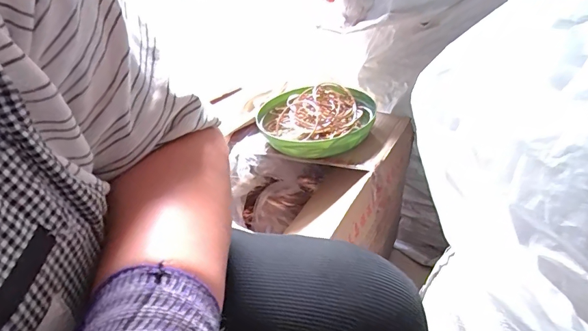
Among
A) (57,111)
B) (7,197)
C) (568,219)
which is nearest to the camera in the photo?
(7,197)

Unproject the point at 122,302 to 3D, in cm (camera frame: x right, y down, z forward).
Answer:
(-7.4, 5.9, 17.1)

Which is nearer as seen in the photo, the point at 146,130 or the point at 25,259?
the point at 25,259

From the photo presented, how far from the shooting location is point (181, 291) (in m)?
0.185

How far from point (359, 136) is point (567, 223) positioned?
47.1 cm

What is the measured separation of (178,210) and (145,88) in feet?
0.261

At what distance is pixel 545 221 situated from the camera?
262 mm

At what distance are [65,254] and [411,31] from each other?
2.391 ft

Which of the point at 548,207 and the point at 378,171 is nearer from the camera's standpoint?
the point at 548,207

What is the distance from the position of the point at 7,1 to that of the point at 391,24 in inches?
25.69

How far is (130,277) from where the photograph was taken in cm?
18.4

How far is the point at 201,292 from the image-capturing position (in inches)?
7.64

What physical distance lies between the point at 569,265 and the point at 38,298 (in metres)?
0.294

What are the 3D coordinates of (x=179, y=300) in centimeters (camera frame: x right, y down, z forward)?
(-5.2, 6.1, 18.0)

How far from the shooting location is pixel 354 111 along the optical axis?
0.738 metres

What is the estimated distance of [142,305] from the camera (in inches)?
6.68

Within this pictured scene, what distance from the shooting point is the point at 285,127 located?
2.448ft

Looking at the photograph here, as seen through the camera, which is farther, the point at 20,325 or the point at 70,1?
the point at 70,1

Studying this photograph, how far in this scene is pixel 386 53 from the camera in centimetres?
79.4

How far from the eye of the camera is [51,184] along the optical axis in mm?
181

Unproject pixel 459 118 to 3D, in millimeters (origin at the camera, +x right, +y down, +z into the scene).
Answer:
(183, -52, 438)

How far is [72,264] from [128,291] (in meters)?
0.039

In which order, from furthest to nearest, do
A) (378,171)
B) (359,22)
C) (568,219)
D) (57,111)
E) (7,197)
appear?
(359,22) > (378,171) > (568,219) > (57,111) > (7,197)
